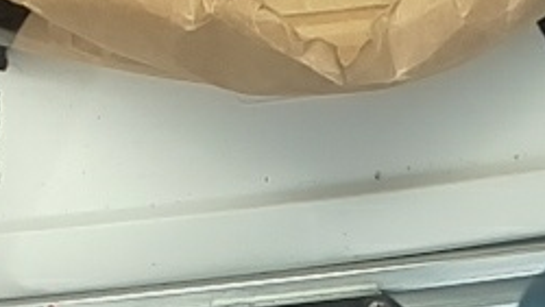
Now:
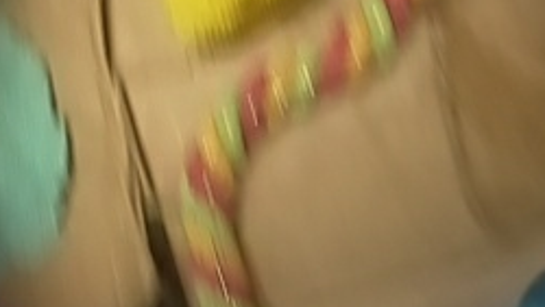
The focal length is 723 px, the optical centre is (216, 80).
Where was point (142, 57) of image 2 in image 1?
out of view
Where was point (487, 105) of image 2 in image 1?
out of view
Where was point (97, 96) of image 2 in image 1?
out of view
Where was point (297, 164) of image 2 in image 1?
out of view
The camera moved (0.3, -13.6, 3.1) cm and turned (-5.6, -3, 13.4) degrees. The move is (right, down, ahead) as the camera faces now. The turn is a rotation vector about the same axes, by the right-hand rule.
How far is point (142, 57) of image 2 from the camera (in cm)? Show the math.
Same point in image 1: out of view, so can't triangulate
Depth by eye ≈ 24.5 cm
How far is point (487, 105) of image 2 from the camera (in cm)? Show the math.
Same point in image 1: out of view, so can't triangulate
Depth by eye ≈ 23.3 cm
